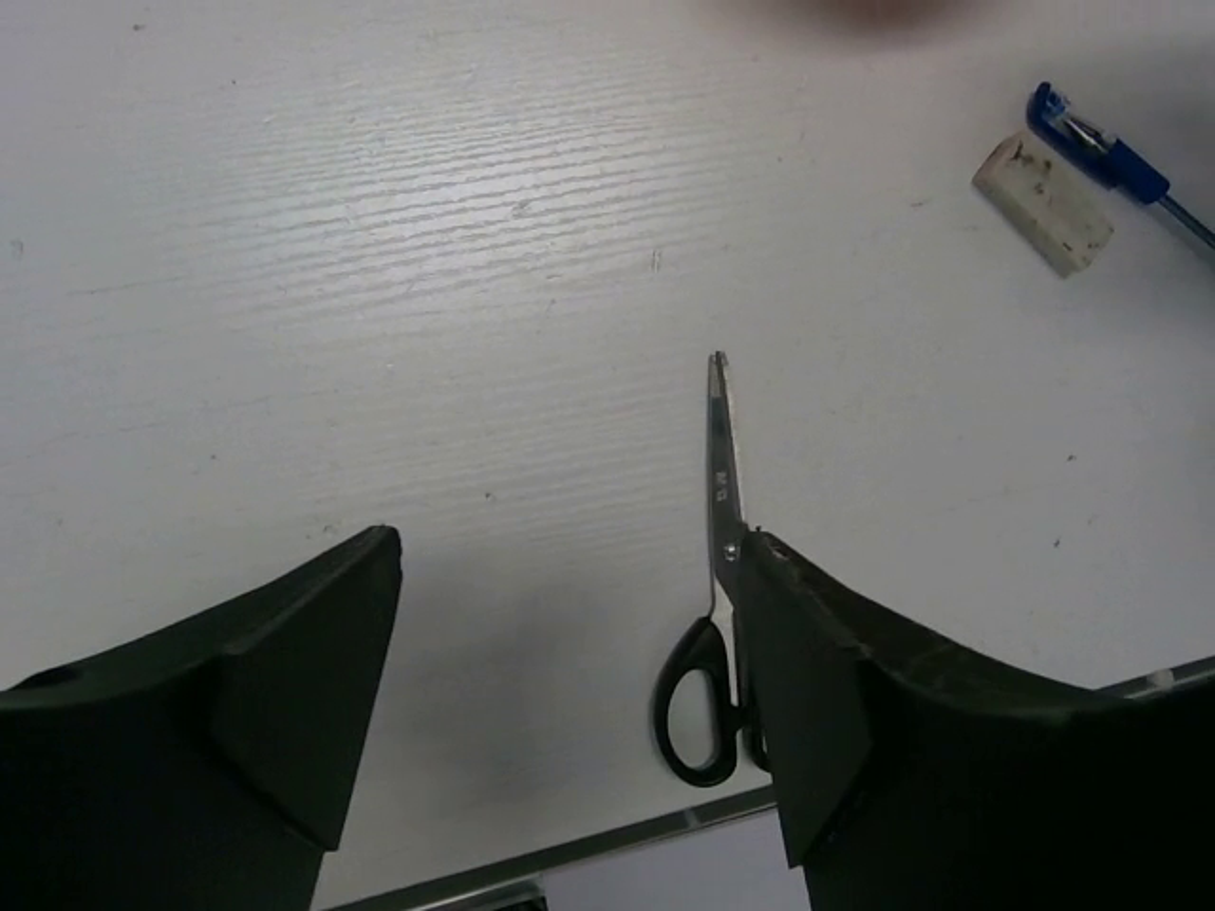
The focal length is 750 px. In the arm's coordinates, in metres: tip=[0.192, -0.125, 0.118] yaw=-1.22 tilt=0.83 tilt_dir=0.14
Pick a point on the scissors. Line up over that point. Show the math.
Scissors: pixel (710, 650)
Where the gripper would land: (510, 487)
Error right in the picture: about 0.071 m
Error up in the picture: about -0.061 m
Picture right, in the arm's axes = (cos(yaw), sin(yaw)) = (cos(-1.22), sin(-1.22)) = (0.344, -0.939)
Picture up, in the arm's axes = (-sin(yaw), cos(yaw)) = (0.939, 0.344)
Move = error right * picture right + error up * picture up = 0.071 * (0.344, -0.939) + (-0.061) * (0.939, 0.344) = (-0.033, -0.088) m
Goal = tip + move = (0.192, -0.125) + (-0.033, -0.088) = (0.159, -0.213) m
Length of the move = sqrt((-0.033)^2 + (-0.088)^2) = 0.094 m
Lined up to begin with (within 0.02 m)? 0.094 >= 0.02, so no
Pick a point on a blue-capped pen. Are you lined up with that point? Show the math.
Blue-capped pen: pixel (1094, 150)
Where the gripper would land: (510, 487)
Error right in the picture: about 0.219 m
Error up in the picture: about 0.123 m
Picture right, in the arm's axes = (cos(yaw), sin(yaw)) = (cos(-1.22), sin(-1.22)) = (0.344, -0.939)
Picture up, in the arm's axes = (-sin(yaw), cos(yaw)) = (0.939, 0.344)
Move = error right * picture right + error up * picture up = 0.219 * (0.344, -0.939) + 0.123 * (0.939, 0.344) = (0.191, -0.163) m
Goal = tip + move = (0.192, -0.125) + (0.191, -0.163) = (0.383, -0.288) m
Length of the move = sqrt(0.191^2 + (-0.163)^2) = 0.251 m
Lined up (within 0.02 m)? 0.251 >= 0.02, so no
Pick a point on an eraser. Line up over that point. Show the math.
Eraser: pixel (1028, 181)
Where the gripper would land: (510, 487)
Error right in the picture: about 0.186 m
Error up in the picture: about 0.110 m
Picture right, in the arm's axes = (cos(yaw), sin(yaw)) = (cos(-1.22), sin(-1.22)) = (0.344, -0.939)
Picture up, in the arm's axes = (-sin(yaw), cos(yaw)) = (0.939, 0.344)
Move = error right * picture right + error up * picture up = 0.186 * (0.344, -0.939) + 0.110 * (0.939, 0.344) = (0.167, -0.137) m
Goal = tip + move = (0.192, -0.125) + (0.167, -0.137) = (0.359, -0.262) m
Length of the move = sqrt(0.167^2 + (-0.137)^2) = 0.216 m
Lined up to begin with (within 0.02 m)? 0.216 >= 0.02, so no
